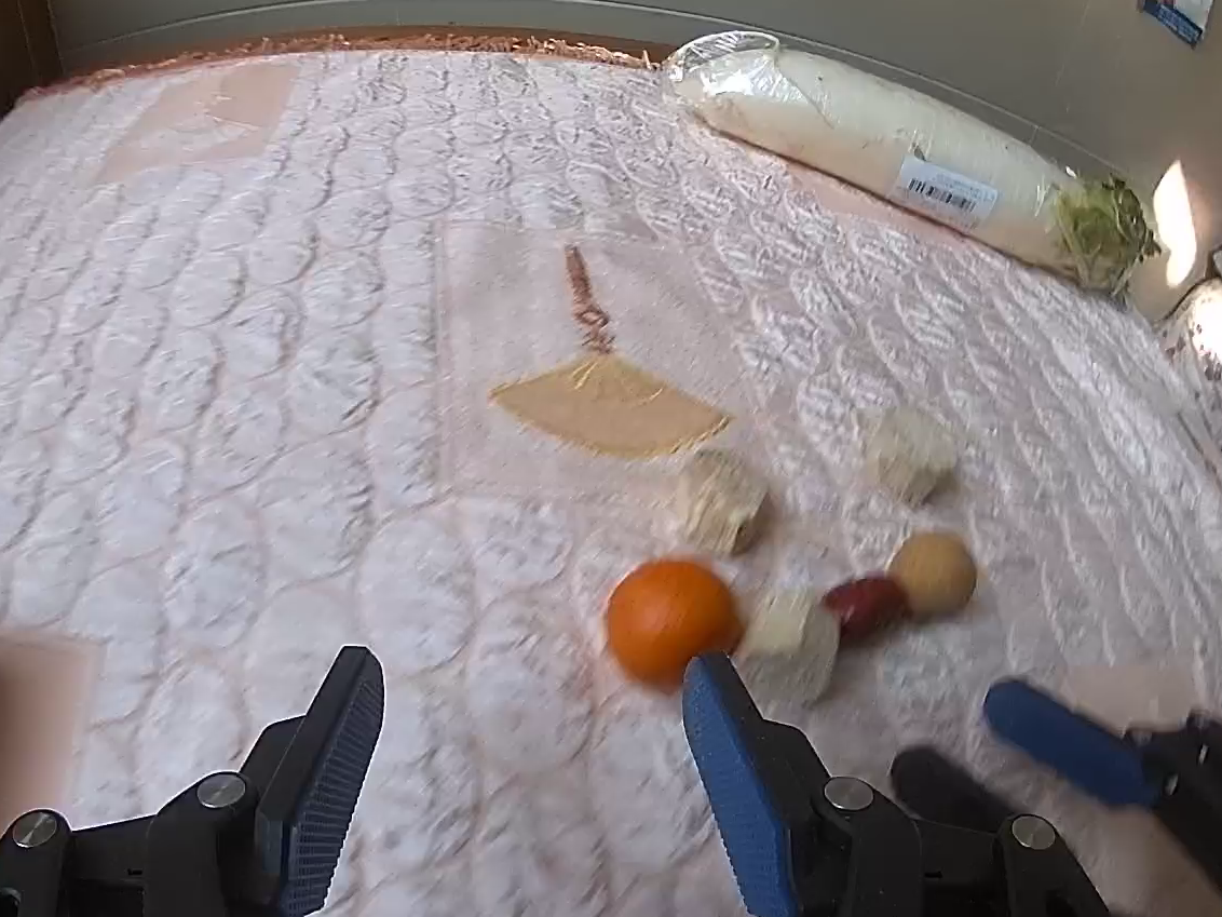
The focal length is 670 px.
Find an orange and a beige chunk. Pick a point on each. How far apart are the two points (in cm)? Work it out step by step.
Orange: pixel (667, 612), depth ≈ 14.3 cm
Beige chunk: pixel (721, 496), depth ≈ 17.5 cm
Difference across the image ≈ 3.4 cm
Depth difference = 17.5 − 14.3 = 3.2 cm
Distance = √(difference across the image² + depth difference²) = √(3.4² + 3.2²) = 4.7 cm
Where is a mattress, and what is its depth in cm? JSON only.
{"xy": [158, 393], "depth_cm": 19.5}
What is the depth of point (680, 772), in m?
0.149
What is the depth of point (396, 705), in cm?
15.2
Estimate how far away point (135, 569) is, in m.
0.161
